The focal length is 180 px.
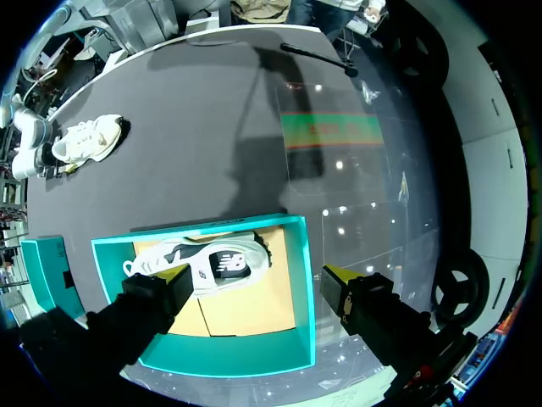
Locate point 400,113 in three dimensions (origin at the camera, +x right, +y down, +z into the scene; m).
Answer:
(0.456, -0.301, 0.415)

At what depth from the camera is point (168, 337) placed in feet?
1.02

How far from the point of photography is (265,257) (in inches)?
10.75

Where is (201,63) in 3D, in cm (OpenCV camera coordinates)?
(-17.8, -39.4, 36.9)

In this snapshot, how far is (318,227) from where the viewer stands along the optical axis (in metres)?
0.38

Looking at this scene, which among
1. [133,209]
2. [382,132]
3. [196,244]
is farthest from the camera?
[382,132]

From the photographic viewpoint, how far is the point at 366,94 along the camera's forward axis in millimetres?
404

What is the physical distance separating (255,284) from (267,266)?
122 millimetres

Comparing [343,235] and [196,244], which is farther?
[343,235]

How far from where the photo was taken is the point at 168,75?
1.183 ft

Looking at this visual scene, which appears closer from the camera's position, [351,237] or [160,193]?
[160,193]

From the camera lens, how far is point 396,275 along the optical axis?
396 millimetres

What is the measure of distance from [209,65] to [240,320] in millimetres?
659

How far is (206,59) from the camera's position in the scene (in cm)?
37.0

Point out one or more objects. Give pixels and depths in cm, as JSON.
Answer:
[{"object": "boxed shoe", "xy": [207, 265], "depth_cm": 25.4}]

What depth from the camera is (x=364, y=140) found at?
39.6cm

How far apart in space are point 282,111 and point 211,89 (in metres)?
0.19

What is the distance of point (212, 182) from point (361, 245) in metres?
0.37
